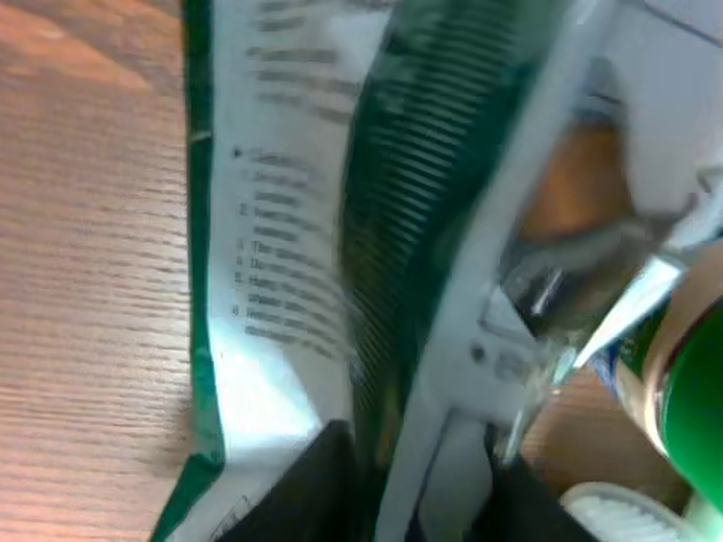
depth from camera for point 189,181
A rough figure will do. Reply in plain English. Measured from the camera, point 189,181 is 15 centimeters away.
For this image, determine the depth of point 184,70. A rough figure will do. Reply in plain English. The distance from the camera to point 184,70 is 14 centimeters.
Depth check: is point 169,428 in front of point 668,371 from the camera's point of view? (Y/N) N
Which is closer: point 164,94, point 660,333? Reply in plain English. From the camera's viewpoint, the closer of point 164,94 and point 660,333 is point 660,333.
How far back from the lens is point 35,482? A rough figure will do. Reply in plain English. The distance between the lens and point 35,482 is 18 centimeters.
